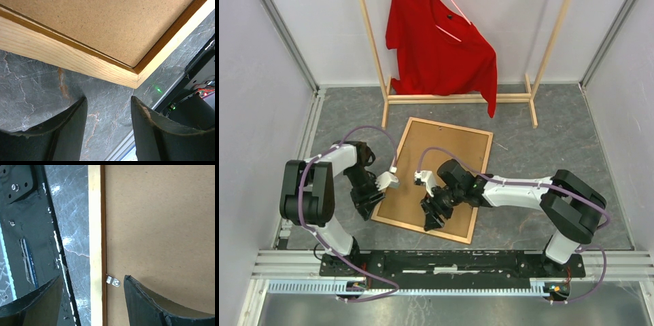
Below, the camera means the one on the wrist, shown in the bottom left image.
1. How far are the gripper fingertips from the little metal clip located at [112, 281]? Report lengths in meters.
0.047 m
